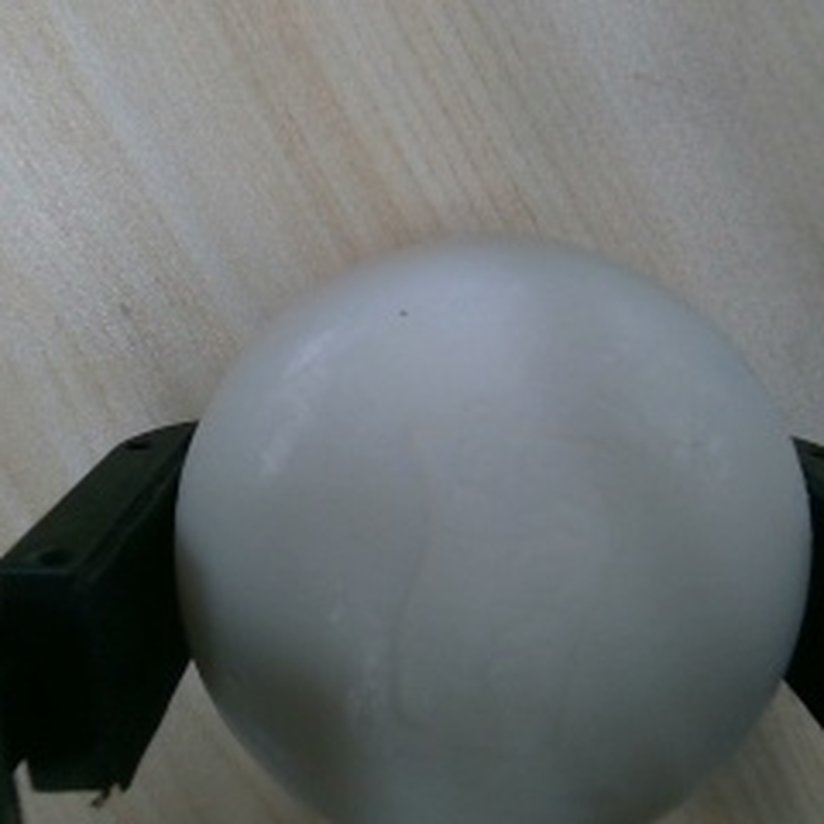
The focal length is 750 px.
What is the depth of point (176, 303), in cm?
10.5
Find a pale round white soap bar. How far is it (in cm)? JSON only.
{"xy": [492, 509], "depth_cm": 6.6}
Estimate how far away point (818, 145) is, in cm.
10.0
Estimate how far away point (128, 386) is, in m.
0.106
